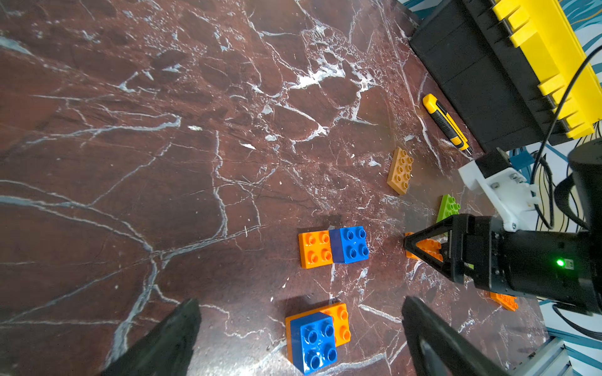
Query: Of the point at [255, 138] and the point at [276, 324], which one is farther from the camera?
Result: the point at [255, 138]
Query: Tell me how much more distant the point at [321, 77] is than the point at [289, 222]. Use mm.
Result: about 78 mm
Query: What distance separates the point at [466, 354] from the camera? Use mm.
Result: about 61 mm
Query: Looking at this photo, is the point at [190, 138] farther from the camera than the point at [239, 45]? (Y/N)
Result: N
